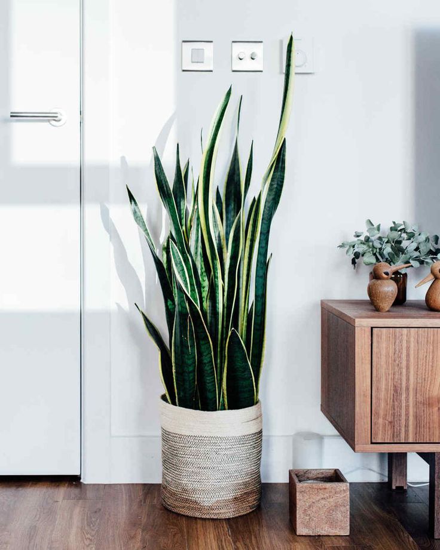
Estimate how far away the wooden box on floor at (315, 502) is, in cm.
148.7
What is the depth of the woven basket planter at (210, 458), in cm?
156.1
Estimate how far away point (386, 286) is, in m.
1.529
